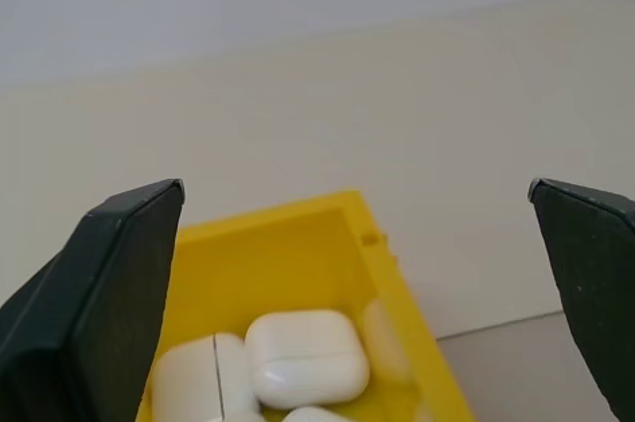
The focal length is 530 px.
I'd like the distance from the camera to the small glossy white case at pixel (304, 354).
21.7 cm.
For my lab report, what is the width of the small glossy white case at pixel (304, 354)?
4.7 cm.
